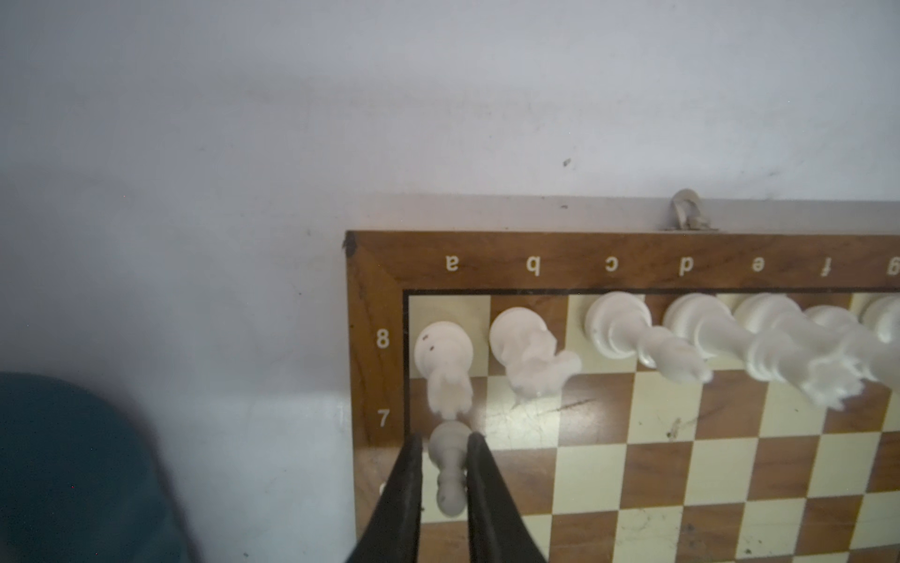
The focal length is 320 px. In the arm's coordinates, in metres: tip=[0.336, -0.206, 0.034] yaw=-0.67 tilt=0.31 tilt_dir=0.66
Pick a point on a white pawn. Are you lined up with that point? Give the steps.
White pawn: at (450, 458)
Going straight down, the gripper lands at: (443, 456)
Offset right in the picture ≈ 0.002 m
Offset up in the picture ≈ 0.001 m
Picture right, in the arm's axes = (cos(yaw), sin(yaw)) = (cos(-0.67), sin(-0.67)) = (0.784, -0.621)
Picture up, in the arm's axes = (-sin(yaw), cos(yaw)) = (0.621, 0.784)
Move = offset right * picture right + offset up * picture up = 0.002 * (0.784, -0.621) + 0.001 * (0.621, 0.784) = (0.002, 0.000) m
Goal = tip + move = (0.336, -0.206) + (0.002, 0.000) = (0.338, -0.206) m
Length of the move = sqrt(0.002^2 + 0.000^2) = 0.002 m
Lined up (within 0.02 m)? 0.002 < 0.02, so yes
